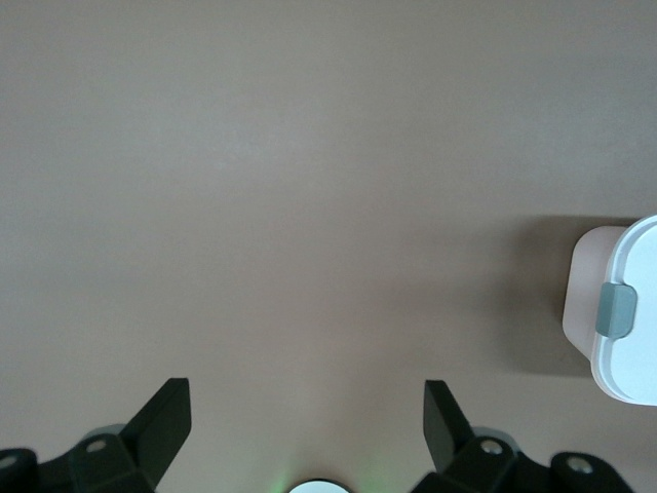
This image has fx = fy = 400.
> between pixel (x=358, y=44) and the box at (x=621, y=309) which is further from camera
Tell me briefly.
Pixel (x=358, y=44) is more distant.
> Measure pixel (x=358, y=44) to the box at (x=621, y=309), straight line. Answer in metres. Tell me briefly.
Around 0.491 m, point to point.
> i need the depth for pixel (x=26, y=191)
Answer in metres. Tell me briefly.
Its depth is about 0.649 m.
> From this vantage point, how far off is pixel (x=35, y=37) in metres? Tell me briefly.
Looks like 0.604 m.
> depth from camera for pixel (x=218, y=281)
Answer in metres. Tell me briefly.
Approximately 0.657 m.
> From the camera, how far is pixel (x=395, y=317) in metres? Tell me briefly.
That's 0.650 m.
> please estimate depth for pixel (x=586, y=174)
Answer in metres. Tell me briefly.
The camera is 0.592 m from pixel (x=586, y=174).
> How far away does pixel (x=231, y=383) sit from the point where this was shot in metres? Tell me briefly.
The depth is 0.690 m.
